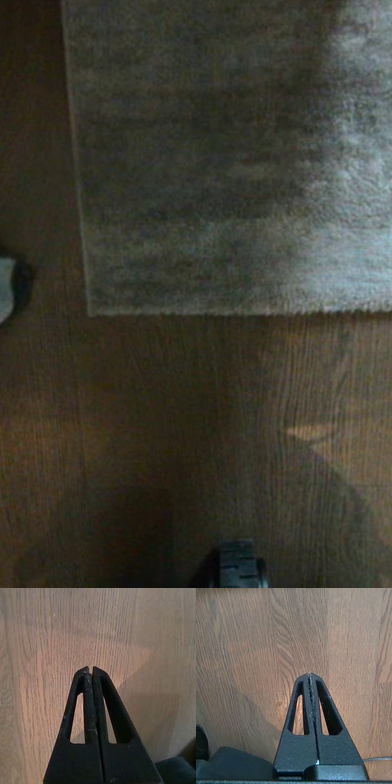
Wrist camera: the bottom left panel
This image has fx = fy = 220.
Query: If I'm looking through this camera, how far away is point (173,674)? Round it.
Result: Roughly 20 inches
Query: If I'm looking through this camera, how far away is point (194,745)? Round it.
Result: Roughly 23 inches
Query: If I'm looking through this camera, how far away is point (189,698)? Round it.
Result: Roughly 21 inches
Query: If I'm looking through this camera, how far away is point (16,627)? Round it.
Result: Roughly 17 inches
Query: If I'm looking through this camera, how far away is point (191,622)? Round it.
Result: Roughly 18 inches
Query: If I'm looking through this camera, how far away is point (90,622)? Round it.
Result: Roughly 17 inches
